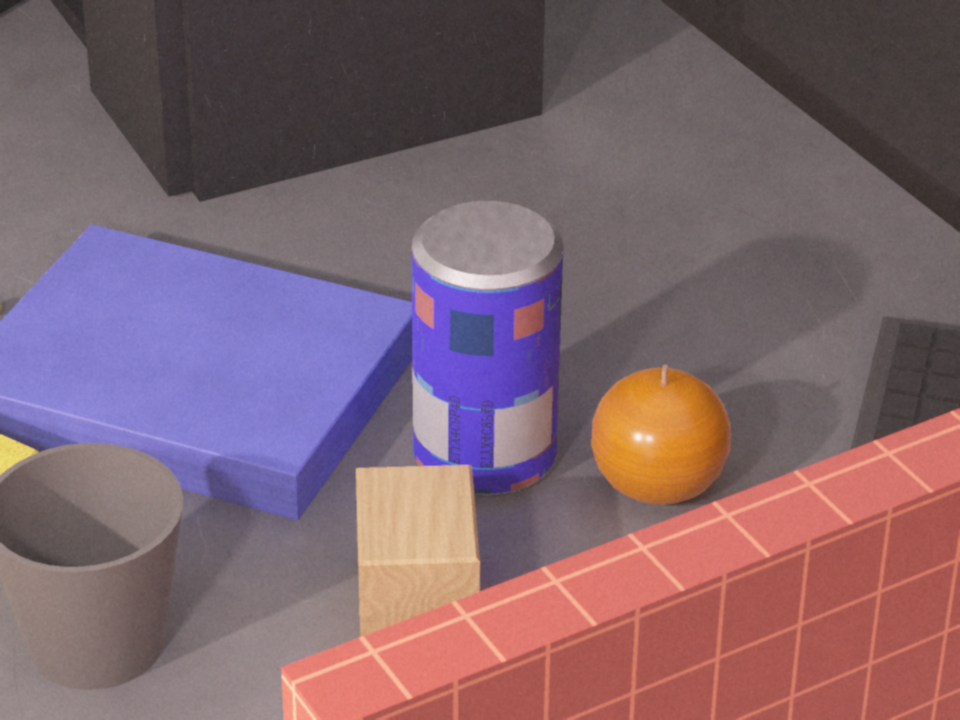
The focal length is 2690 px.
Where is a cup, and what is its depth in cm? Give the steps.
Location: (82, 528)
Edge pixels: (91, 443), (91, 689)
Size in pixels = 689 - 443 = 246 px
True size ~ 10.2 cm
Depth = focal length * true size / size in pixels = 2690 * 10.2 / 246 = 111.5 cm
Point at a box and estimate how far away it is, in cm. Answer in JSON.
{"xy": [200, 366], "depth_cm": 125.2}
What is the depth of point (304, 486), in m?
1.201
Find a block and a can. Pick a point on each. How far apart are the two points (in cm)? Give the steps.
Block: at (414, 541), depth ~ 111.2 cm
Can: at (487, 343), depth ~ 116.3 cm
Difference across the image ~ 8.8 cm
Depth difference = 116.3 - 111.2 = 5.1 cm
Straight-line distance = sqrt(difference across the image**2 + depth difference**2) = sqrt(8.8**2 + 5.1**2) = 10.2 cm
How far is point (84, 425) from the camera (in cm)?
122.2
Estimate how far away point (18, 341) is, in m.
1.266
